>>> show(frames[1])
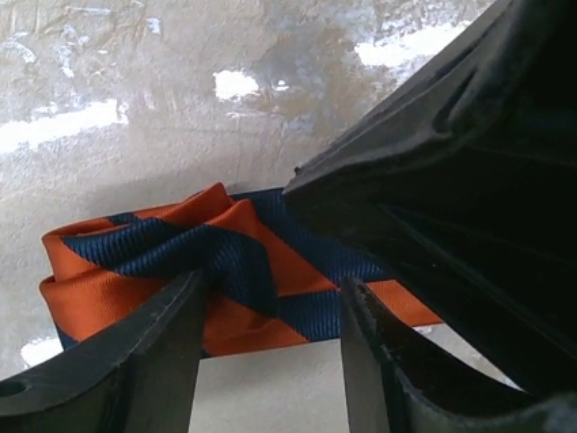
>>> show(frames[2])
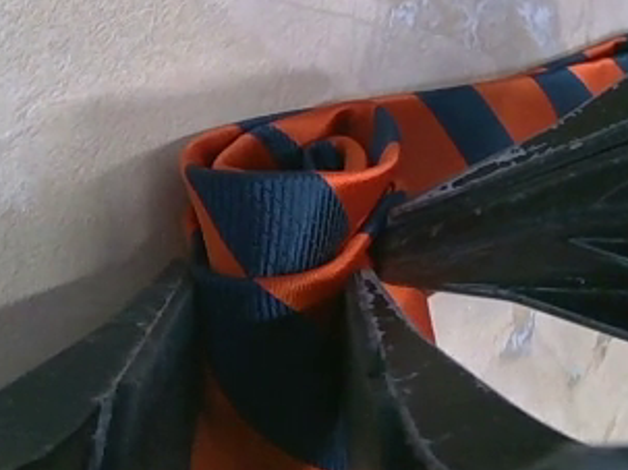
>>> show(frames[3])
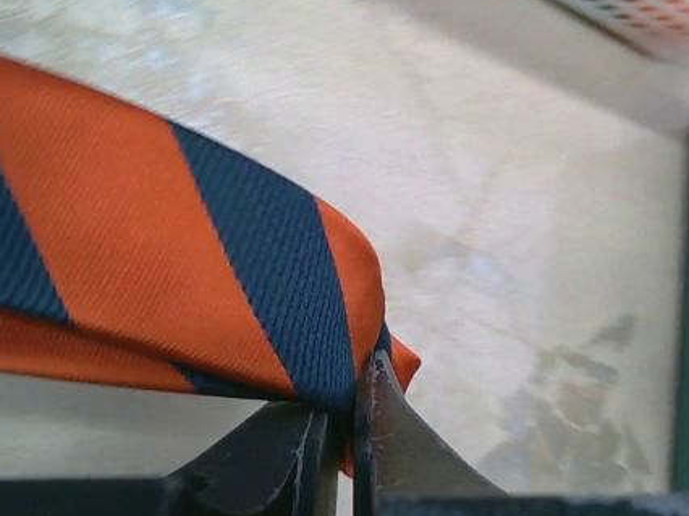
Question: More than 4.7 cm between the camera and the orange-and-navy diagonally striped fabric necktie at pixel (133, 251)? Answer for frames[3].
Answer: Yes.

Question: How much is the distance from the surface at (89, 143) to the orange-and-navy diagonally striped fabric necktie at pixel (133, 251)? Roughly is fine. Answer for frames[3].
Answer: Around 2 cm.

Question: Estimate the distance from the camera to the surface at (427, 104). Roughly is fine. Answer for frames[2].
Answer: Around 20 cm.

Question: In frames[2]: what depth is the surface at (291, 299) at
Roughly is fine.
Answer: Around 13 cm.

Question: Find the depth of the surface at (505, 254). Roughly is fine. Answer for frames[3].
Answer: Around 26 cm.

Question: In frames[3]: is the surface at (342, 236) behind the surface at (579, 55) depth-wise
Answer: No.

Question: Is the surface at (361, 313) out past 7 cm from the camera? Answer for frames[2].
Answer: Yes.

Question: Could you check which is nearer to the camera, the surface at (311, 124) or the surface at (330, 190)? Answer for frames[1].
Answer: The surface at (330, 190).

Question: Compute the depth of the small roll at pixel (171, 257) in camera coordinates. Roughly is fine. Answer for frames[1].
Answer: Around 14 cm.

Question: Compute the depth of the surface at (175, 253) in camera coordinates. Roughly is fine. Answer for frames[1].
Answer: Around 14 cm.

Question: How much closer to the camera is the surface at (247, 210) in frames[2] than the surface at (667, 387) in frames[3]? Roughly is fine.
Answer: 16 cm.

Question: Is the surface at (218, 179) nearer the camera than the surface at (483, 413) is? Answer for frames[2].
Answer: No.

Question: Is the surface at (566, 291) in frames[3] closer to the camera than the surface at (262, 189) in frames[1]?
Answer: No.

